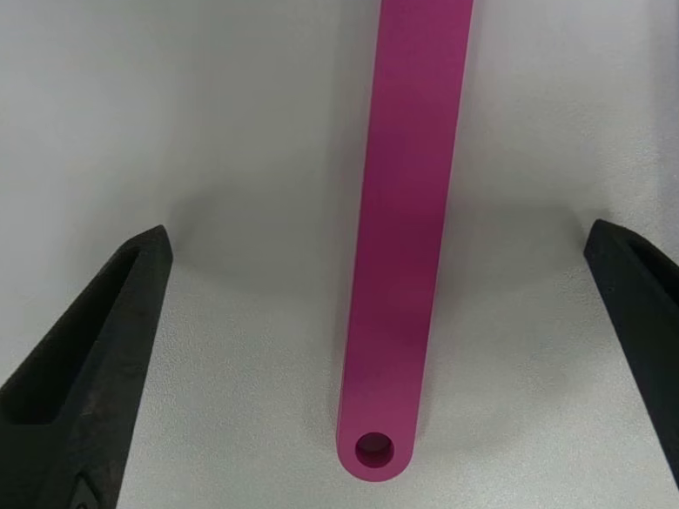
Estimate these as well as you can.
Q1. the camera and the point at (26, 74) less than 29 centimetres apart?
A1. yes

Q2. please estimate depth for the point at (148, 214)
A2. It's 12.8 centimetres away.

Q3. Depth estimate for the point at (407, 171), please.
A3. Depth: 11.7 centimetres.

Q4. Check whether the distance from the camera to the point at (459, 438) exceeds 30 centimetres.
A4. no

